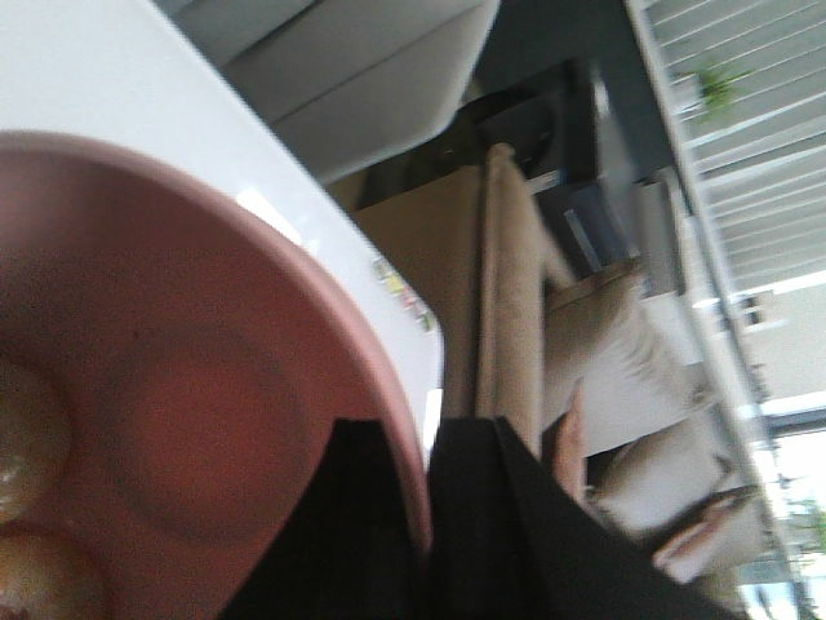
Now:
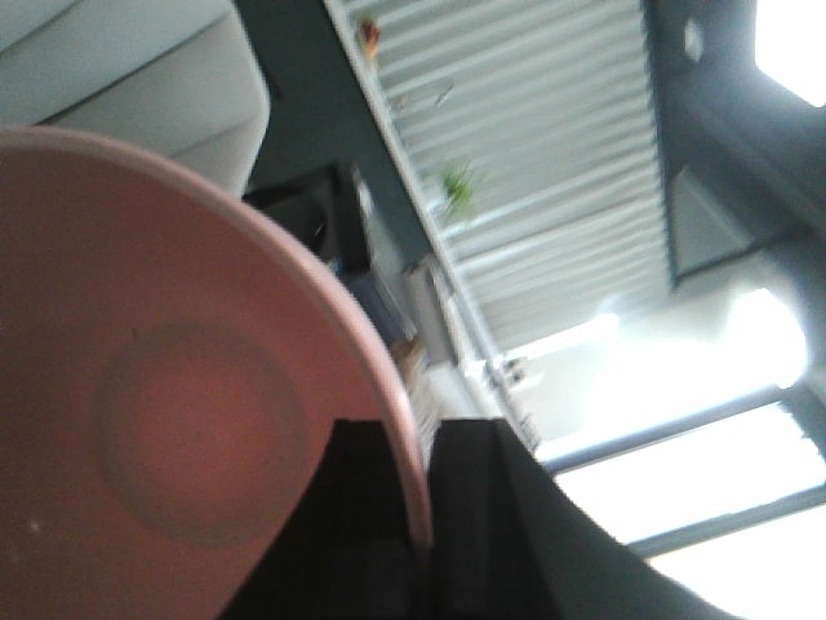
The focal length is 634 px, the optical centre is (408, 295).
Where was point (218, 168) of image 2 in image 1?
[443, 57]
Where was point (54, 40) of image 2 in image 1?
out of view
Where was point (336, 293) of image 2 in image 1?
moved
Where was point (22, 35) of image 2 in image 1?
out of view
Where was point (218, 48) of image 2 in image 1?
out of view
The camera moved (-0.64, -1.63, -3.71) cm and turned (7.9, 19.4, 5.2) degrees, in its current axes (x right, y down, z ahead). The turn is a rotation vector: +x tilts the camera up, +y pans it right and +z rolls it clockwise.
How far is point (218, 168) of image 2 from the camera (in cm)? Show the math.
In image 1: (443, 57)
Lens distortion: small
Corrected for the turn = (443, 57) rotated by (-7.9, -19.4, -5.2) degrees = (208, 153)
Shift in y = 153 − 168 = -15 px
Pixels from centre = 153 − 295 = -142 px
Depth = (focal length × move down − pixels from centre × move ahead) / shift = (634 × (-1.63) − (-142) × (-3.71)) / (-15) = (-1033.42 − 526.82) / (-15) = -1560.24 / (-15) = 104.0 cm
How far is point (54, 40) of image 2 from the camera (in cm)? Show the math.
In image 1: out of view, so can't triangulate
Depth by eye ≈ 87.6 cm
